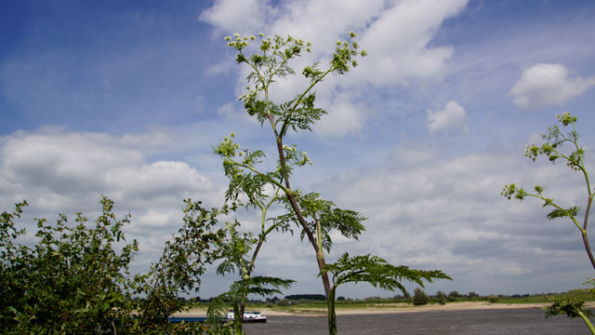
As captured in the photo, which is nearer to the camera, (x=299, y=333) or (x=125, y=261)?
(x=125, y=261)

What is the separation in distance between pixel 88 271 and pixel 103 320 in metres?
0.61

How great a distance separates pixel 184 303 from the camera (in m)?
5.04

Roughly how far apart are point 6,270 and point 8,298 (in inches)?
13.3

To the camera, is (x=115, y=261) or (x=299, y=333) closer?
(x=115, y=261)

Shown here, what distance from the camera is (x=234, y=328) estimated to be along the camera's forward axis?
18.4 feet

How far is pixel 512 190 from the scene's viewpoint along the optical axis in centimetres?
1158

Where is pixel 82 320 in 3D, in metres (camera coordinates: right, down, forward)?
(-2.30, 1.64, 4.39)

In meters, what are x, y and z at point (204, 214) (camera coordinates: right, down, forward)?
(-1.19, 0.60, 5.21)

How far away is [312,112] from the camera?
206 inches

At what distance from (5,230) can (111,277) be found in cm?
156

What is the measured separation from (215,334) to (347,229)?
2.12 m

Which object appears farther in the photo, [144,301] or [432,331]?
[432,331]

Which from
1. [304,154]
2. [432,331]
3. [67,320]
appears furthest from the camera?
[432,331]

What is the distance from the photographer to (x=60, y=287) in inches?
184

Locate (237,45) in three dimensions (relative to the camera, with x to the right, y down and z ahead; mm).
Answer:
(-840, -1714, 5750)

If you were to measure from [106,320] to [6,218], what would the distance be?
1.87 m

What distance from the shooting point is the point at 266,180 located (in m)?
5.36

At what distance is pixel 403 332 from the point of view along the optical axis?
5181 cm

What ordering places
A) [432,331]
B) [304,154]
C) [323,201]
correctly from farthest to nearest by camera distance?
[432,331]
[304,154]
[323,201]

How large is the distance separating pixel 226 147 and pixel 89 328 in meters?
2.75

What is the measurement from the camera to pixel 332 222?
18.2ft

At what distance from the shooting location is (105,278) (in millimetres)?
4898
